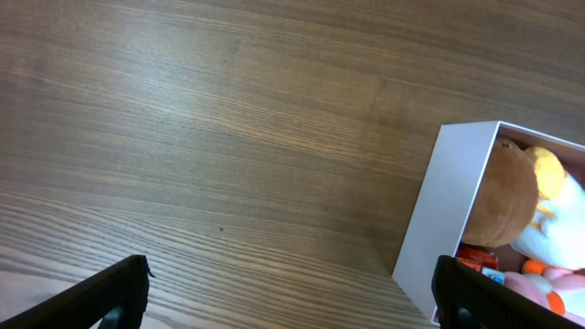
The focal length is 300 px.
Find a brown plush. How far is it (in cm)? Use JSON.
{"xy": [506, 199], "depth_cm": 26.5}
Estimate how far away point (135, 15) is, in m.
0.316
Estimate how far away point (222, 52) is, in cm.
32.4
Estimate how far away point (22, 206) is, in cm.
32.7
